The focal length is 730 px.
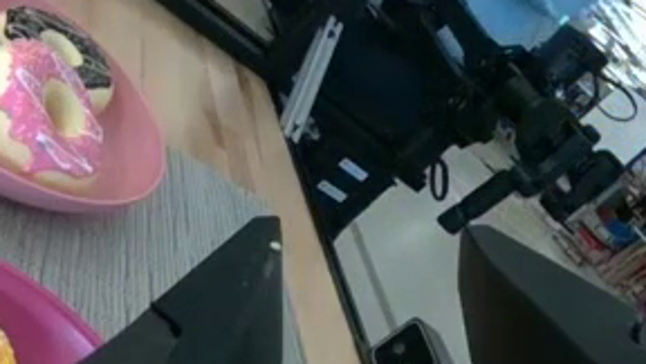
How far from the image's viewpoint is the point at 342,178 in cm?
93.0

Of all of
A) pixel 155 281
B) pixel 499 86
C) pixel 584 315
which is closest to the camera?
pixel 584 315

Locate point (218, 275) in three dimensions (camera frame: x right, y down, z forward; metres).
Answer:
(-0.012, 0.011, 0.087)

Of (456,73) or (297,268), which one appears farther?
(456,73)

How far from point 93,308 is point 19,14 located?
0.620 ft

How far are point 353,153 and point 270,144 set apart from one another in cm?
23.4

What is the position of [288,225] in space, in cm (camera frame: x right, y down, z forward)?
(-2.8, 3.4, 59.1)

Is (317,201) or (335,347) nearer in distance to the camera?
(335,347)

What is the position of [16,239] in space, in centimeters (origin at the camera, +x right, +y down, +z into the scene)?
(-14.5, 2.7, 34.4)

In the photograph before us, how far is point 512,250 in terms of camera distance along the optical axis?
9.6 cm

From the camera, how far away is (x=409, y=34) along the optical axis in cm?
88.1

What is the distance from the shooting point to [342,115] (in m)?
0.875

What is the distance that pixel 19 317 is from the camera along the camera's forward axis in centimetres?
29.4

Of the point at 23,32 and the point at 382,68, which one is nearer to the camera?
the point at 23,32

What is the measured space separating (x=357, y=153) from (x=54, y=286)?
0.592 m

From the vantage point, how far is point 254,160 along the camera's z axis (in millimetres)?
630

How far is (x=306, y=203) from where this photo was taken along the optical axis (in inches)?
25.67

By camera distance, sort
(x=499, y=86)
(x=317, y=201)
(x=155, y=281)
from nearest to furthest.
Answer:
(x=155, y=281), (x=317, y=201), (x=499, y=86)

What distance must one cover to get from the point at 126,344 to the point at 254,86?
72.1 centimetres

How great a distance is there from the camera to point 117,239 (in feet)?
1.323

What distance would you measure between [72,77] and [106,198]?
0.226ft

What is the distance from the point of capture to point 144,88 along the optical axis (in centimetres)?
56.8

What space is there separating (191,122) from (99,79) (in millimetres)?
159
